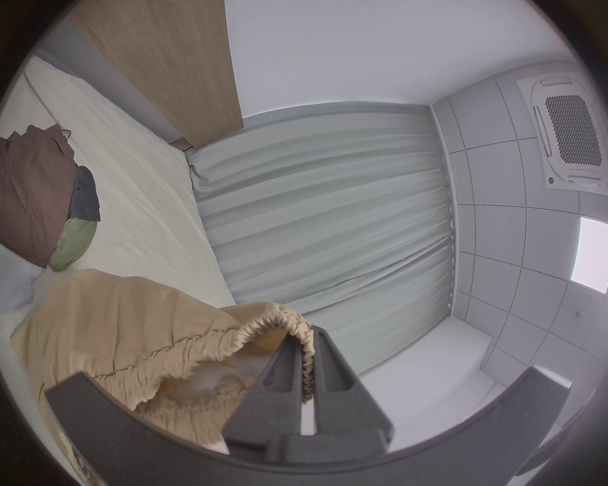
camera-to-point (x=364, y=202) distance: 1.30 meters
dist point (x=370, y=281) to point (x=326, y=315): 0.50 meters
point-to-point distance point (x=293, y=130)–point (x=427, y=135): 1.48 meters
point (x=293, y=130) distance from lens: 1.05 meters
point (x=291, y=179) to point (x=364, y=121) straight line: 0.83 meters
